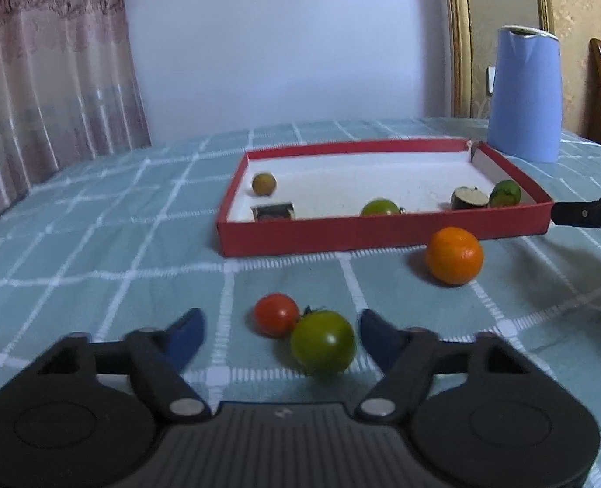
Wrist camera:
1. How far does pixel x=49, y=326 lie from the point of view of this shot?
Looks like 19.4 cm.
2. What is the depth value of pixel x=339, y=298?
21.6 cm or so.
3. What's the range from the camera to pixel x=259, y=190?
I'd say 34.7 cm.
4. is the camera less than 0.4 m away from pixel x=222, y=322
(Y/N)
Y
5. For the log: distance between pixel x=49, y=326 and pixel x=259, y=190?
Roughly 24.9 cm.
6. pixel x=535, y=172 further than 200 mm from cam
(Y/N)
Y
